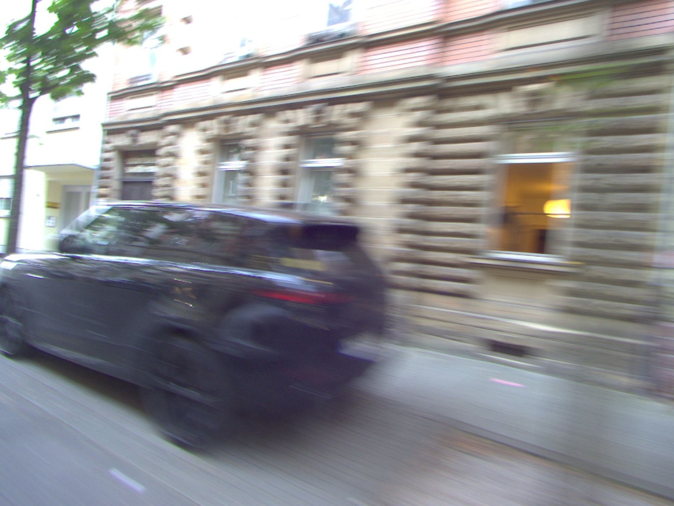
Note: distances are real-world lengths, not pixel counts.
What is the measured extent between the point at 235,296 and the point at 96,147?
39.0 feet

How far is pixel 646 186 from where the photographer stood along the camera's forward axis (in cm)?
511

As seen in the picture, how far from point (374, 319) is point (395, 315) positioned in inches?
16.8

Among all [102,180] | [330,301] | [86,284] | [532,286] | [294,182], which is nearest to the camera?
[330,301]

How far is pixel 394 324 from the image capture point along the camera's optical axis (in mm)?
3515

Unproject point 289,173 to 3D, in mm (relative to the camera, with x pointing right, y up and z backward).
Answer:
(-907, 1469, -8127)

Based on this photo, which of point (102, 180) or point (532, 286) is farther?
point (102, 180)

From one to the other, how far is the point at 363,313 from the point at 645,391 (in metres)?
4.23

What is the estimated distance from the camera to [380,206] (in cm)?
708

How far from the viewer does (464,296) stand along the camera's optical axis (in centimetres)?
629

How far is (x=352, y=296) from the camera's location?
9.82 ft

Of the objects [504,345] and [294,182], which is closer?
[504,345]

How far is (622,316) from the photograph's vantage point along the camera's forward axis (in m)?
2.23

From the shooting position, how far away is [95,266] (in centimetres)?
362

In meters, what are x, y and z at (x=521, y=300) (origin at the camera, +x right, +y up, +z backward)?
(2.69, -0.66, -5.93)

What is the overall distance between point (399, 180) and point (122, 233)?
444cm

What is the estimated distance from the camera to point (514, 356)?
588 cm

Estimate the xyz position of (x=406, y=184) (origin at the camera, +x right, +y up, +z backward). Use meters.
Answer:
(1.13, 1.06, -6.73)

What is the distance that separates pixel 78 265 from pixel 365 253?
2564mm

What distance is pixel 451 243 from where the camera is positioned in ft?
20.9

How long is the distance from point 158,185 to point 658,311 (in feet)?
33.9

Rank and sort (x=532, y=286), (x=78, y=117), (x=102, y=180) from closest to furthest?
1. (x=532, y=286)
2. (x=102, y=180)
3. (x=78, y=117)

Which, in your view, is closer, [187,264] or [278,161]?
[187,264]
